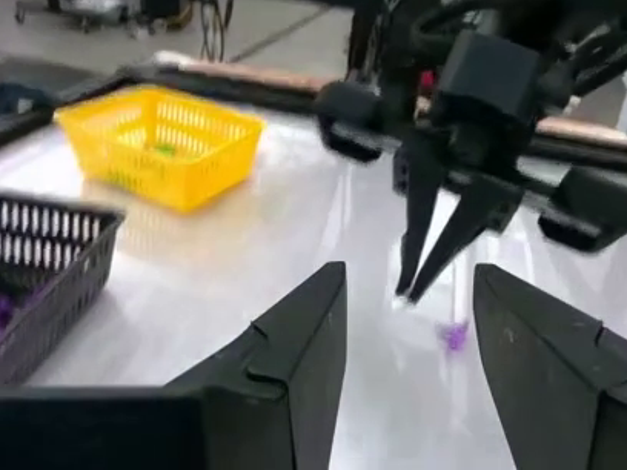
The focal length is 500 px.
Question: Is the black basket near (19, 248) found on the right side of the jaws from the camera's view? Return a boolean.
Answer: false

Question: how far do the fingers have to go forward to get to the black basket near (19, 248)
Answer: ~0.202 m

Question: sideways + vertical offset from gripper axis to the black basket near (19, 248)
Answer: 0.244 m left; 0.089 m down

